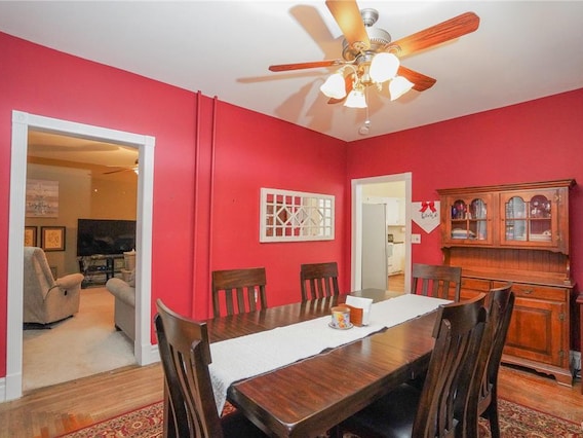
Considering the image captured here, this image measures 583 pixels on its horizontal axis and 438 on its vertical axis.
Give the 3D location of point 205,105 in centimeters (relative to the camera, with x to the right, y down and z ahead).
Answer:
(-88, -116, 320)

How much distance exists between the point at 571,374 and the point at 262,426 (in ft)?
9.62

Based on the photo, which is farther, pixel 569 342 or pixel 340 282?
pixel 340 282

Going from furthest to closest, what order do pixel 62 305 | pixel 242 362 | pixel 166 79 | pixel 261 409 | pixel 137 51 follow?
pixel 62 305 → pixel 166 79 → pixel 137 51 → pixel 242 362 → pixel 261 409

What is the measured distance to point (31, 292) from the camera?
3671 millimetres

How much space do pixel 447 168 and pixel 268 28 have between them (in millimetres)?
2693

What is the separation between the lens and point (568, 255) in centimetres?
276

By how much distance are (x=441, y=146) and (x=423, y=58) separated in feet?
5.39

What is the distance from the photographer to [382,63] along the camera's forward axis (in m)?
1.53

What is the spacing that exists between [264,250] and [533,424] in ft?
8.90

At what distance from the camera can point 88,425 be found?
198 centimetres

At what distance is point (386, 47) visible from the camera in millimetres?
1634

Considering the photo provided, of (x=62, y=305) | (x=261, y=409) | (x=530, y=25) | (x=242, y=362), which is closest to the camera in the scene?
(x=261, y=409)

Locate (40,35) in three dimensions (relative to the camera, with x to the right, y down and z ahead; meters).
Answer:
(-1.77, -1.29, 2.19)

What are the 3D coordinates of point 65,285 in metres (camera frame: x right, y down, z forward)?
(-2.88, 0.84, 3.95)

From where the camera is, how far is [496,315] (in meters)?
1.42

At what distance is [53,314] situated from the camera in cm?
385

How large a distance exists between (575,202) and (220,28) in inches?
135

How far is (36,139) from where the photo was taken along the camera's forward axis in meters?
4.69

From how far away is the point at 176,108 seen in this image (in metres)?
3.00

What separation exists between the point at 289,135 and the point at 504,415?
3396 mm

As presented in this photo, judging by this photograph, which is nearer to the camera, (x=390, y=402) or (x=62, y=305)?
(x=390, y=402)

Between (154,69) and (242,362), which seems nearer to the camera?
(242,362)
